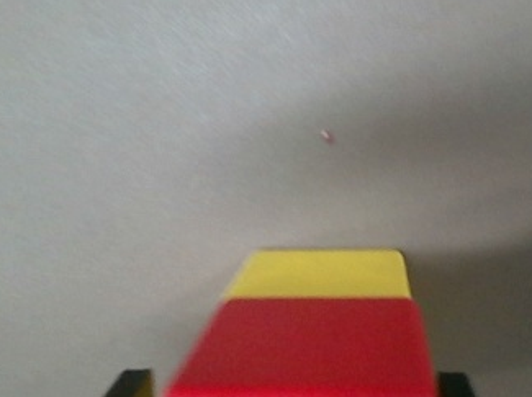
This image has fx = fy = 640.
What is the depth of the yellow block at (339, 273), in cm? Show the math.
Actual span ≈ 5.0 cm
Edges: (236, 275), (406, 272)
Span in the image = √((406 − 236)² + (275 − 272)²) = 170 px
Depth = focal length × actual span ÷ span in the image = 640 × 5.0 ÷ 170 = 18.8 cm
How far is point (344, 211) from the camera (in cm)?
20.8
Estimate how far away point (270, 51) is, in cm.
20.2
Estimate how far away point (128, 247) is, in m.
0.214
